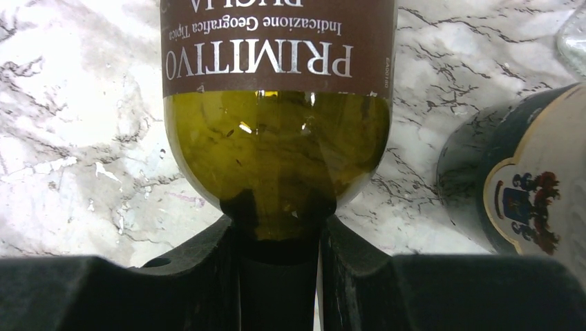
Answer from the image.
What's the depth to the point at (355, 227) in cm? 17
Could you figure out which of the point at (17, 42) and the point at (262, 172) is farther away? point at (17, 42)
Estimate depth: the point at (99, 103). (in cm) 18
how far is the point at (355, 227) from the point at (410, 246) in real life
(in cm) 3
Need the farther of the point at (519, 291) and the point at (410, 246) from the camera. point at (410, 246)
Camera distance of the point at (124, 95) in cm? 18
